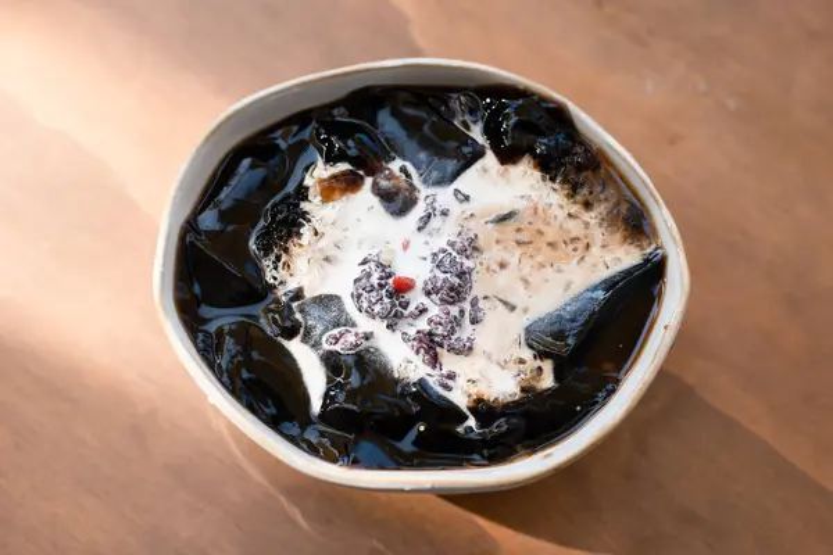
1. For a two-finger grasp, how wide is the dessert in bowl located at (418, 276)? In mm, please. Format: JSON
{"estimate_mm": 141}
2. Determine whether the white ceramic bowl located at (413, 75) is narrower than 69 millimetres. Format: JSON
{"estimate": false}
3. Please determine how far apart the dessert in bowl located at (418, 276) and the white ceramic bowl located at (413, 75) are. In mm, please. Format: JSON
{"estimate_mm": 57}
